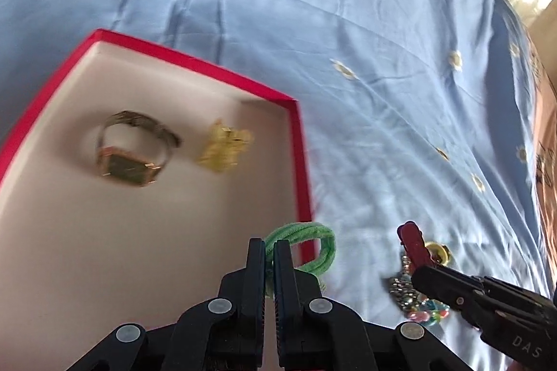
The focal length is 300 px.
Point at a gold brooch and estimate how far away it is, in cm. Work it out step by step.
Pixel: (226, 145)
Edge pixels: (215, 172), (234, 128)
Apparent size = sqrt((234 - 215)^2 + (172 - 128)^2) = 48 px
Actual size: about 3.6 cm
Distance = focal length * actual size / apparent size = 300 * 3.6 / 48 = 22.5 cm
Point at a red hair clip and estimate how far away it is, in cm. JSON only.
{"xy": [412, 241], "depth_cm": 18.3}
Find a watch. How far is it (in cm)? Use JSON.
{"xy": [132, 157], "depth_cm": 17.2}
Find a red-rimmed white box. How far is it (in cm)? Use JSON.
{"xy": [41, 107], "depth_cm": 15.7}
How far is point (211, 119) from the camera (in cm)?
25.3
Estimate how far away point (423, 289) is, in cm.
16.8
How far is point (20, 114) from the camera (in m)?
0.17
